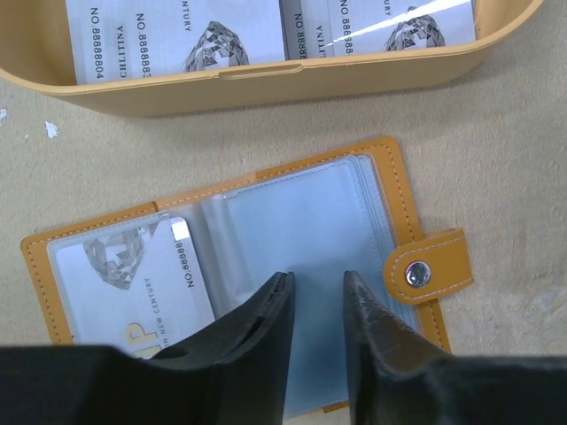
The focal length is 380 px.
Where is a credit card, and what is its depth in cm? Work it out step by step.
Location: (129, 281)
Edges: (65, 309), (200, 272)
Size in pixels = √((200 - 65)² + (309 - 272)²) = 140 px
Actual size ≈ 5.7 cm
Depth = focal length × actual size / size in pixels = 380 × 5.7 / 140 = 15.5 cm
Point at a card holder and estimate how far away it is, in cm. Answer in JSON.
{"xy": [314, 219], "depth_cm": 14.7}
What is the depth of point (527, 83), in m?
0.154
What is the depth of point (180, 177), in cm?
15.8
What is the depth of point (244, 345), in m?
0.077
